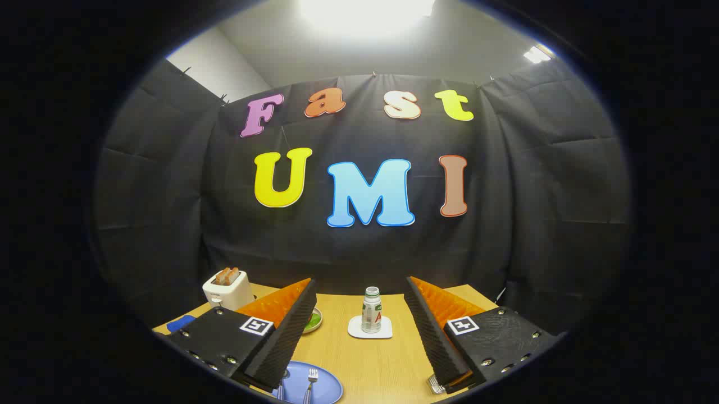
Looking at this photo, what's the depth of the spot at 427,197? about 0.718 metres
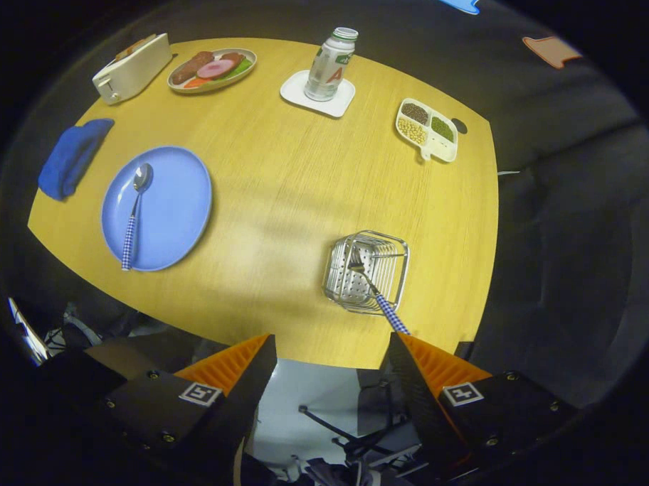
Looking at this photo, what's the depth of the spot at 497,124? about 0.470 metres
